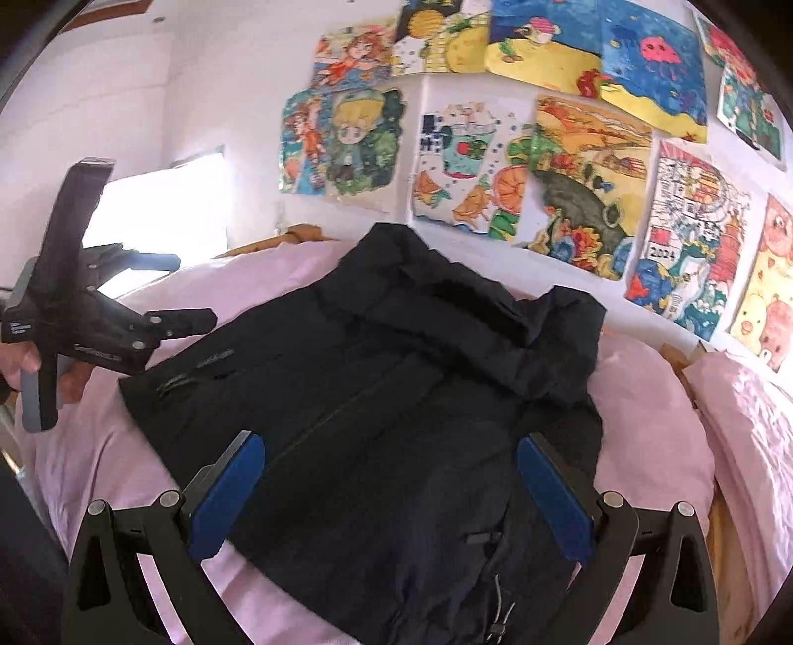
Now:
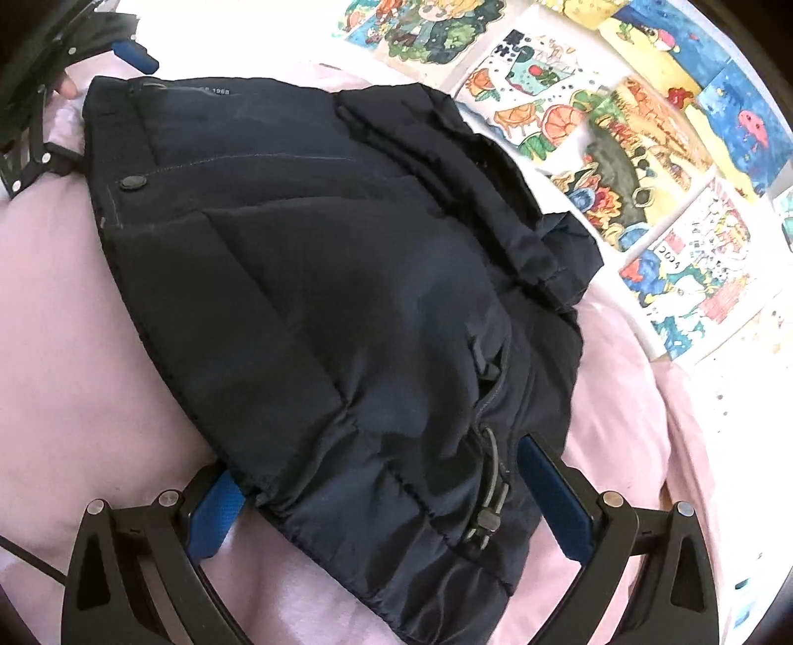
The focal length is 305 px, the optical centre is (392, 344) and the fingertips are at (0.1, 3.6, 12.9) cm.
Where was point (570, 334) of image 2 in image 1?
[587, 420]
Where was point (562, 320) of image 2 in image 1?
[577, 410]
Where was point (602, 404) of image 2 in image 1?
[629, 475]
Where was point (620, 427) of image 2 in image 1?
[648, 490]
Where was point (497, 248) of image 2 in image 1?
[500, 385]
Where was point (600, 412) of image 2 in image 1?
[627, 482]
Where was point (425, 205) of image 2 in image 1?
[427, 385]
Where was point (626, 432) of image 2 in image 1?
[655, 489]
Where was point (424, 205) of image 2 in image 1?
[427, 386]
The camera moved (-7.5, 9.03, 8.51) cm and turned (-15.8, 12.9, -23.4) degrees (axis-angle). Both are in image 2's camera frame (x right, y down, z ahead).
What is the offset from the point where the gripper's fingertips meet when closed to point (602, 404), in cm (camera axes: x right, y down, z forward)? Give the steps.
Match in image 1: (629, 475)
Lens distortion: noticeable, but triangulation still works here
With the camera's turn undone = (629, 475) rotated by (15.8, -12.9, 23.4) degrees = (479, 430)
Disparity in x = 479 - 602 = -123 px
Pixels from centre = 479 - 392 = 87 px
Depth = (focal length × move right - pixels from centre × move ahead) / disparity = (305 × (-7.5) - 87 × 8.51) / (-123) = (-2287.5 - 740.37) / (-123) = -3027.87 / (-123) = 24.6 cm
Right of the camera ≈ 20.9 cm
Down from the camera ≈ 5.9 cm
From the fingertips = (right, down, depth) - fingertips = (20.9, 5.9, 24.6) - (0.1, 3.6, 12.9) = (20.8, 2.3, 11.7) cm
Is that point where the fingertips would close? no
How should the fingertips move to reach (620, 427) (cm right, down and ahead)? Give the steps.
Match in image 1: (648, 490)
Lens distortion: noticeable, but triangulation still works here
With the camera's turn undone = (648, 490) rotated by (15.8, -12.9, 23.4) degrees = (486, 444)
Disparity in x = 486 - 620 = -134 px
Pixels from centre = 486 - 392 = 94 px
Depth = (focal length × move right - pixels from centre × move ahead) / disparity = (305 × (-7.5) - 94 × 8.51) / (-134) = (-2287.5 - 799.94) / (-134) = -3087.44 / (-134) = 23.0 cm
Right of the camera ≈ 22.4 cm
Down from the camera ≈ 8.2 cm
From the fingertips = (right, down, depth) - fingertips = (22.4, 8.2, 23.0) - (0.1, 3.6, 12.9) = (22.3, 4.6, 10.1) cm
Is that point where the fingertips would close? no
